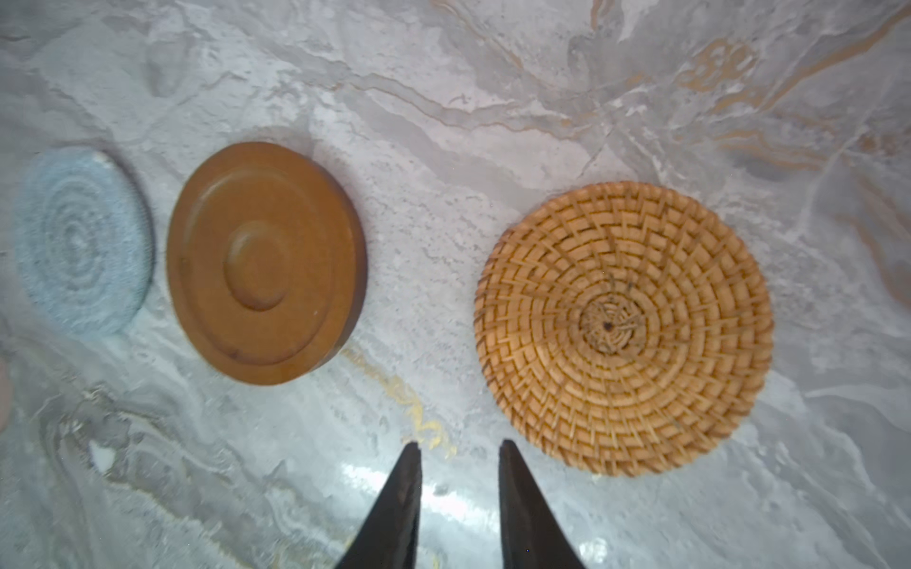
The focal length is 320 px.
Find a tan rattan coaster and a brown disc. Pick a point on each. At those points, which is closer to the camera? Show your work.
Tan rattan coaster: at (624, 325), depth ~ 12.5 cm
Brown disc: at (267, 252), depth ~ 15.6 cm
Compare the depths: 12.5 < 15.6
Closer: tan rattan coaster
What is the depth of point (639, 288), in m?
0.123
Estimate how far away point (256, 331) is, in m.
0.160
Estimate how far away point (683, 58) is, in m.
0.120
